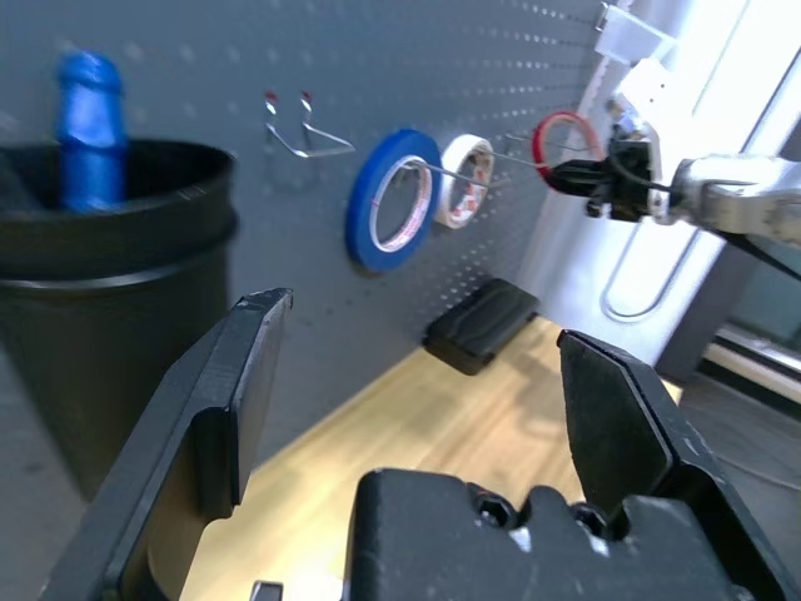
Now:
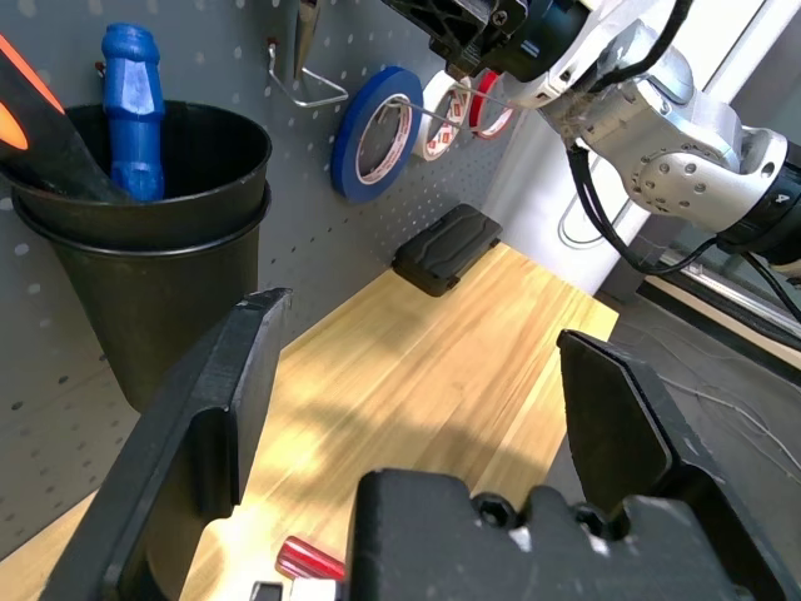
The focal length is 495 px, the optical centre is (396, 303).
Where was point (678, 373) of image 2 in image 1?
[760, 461]
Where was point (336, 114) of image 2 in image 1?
[347, 178]
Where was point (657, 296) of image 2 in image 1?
[721, 373]
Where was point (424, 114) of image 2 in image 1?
[445, 176]
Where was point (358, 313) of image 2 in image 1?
[386, 395]
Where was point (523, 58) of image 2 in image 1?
moved
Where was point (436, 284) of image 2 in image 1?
[470, 362]
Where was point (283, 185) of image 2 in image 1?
[291, 251]
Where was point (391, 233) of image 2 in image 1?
[418, 308]
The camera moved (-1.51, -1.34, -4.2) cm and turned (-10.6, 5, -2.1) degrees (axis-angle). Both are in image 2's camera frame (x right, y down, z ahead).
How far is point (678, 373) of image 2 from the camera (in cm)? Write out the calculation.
In image 1: (760, 461)
Lens distortion: small
With the camera's turn undone = (760, 461) rotated by (10.6, -5, 2.1) degrees = (681, 370)
Shift in x = 681 - 678 = 3 px, too small to triangulate
Estimated depth ≈ 160.9 cm
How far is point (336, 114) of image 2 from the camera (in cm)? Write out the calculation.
In image 1: (347, 178)
Lens distortion: small
With the camera's turn undone = (347, 178) rotated by (10.6, -5, 2.1) degrees = (305, 69)
Shift in y = 69 - 114 = -45 px
Pixels from centre = 69 - 303 = -234 px
Depth = (focal length * move down - pixels from centre * move ahead) / shift = (495 * (-1.34) - (-234) * (-4.2)) / (-45) = (-663.3 - 982.8) / (-45) = -1646.1 / (-45) = 36.6 cm
